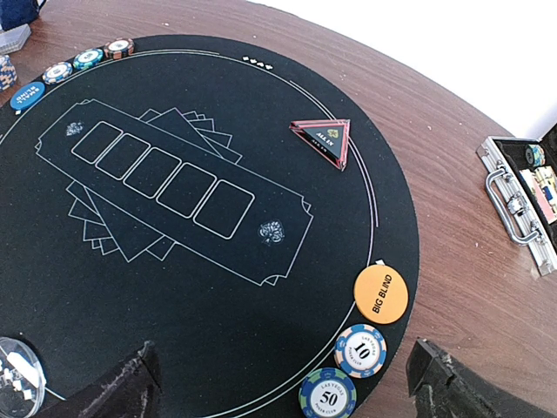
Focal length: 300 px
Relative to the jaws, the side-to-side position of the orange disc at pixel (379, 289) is 7.4 centimeters to the right.
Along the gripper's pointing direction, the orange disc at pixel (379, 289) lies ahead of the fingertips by 11.1 centimeters.
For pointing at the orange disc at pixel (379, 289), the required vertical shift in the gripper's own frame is down.
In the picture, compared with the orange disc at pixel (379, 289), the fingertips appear lower.
